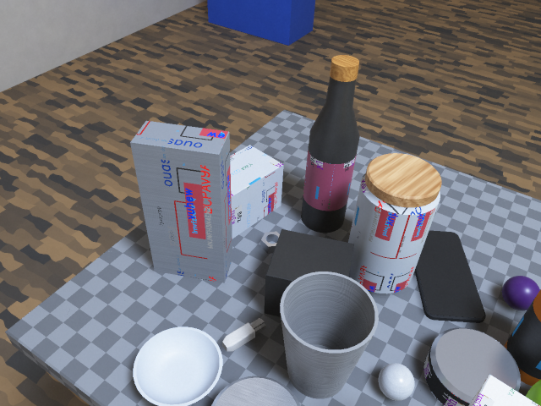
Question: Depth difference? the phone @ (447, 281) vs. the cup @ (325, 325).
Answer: The additional distance from the camera to the phone @ (447, 281), beyond the cup @ (325, 325), is 3.4 inches.

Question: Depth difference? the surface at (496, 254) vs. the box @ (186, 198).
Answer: The additional distance from the camera to the surface at (496, 254), beyond the box @ (186, 198), is 5.2 inches.

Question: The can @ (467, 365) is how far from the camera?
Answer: From the viewpoint of this photo, the can @ (467, 365) is 18.1 inches away.

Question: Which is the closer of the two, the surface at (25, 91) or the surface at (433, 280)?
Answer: Out of the surface at (25, 91) and the surface at (433, 280), closest to the camera is the surface at (433, 280).

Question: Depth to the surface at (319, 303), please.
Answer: The scene depth at the surface at (319, 303) is 18.6 inches.

